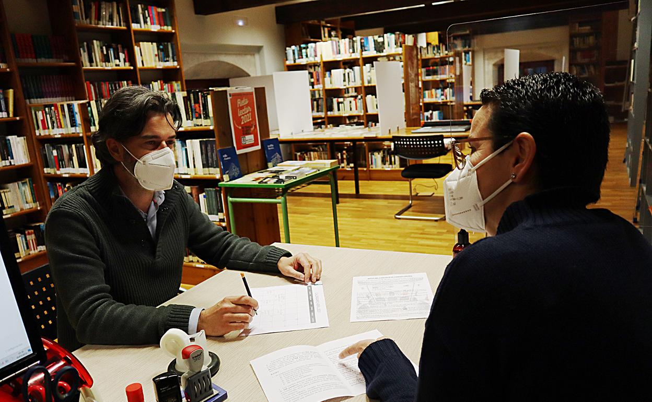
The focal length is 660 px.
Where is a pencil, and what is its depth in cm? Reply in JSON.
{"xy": [247, 289], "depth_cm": 176.6}
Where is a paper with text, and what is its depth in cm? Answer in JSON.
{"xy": [391, 297], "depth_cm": 181.8}
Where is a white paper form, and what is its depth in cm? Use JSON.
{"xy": [288, 309], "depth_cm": 180.5}
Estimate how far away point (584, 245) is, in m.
1.08
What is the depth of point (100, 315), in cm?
169.0
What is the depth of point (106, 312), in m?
1.69
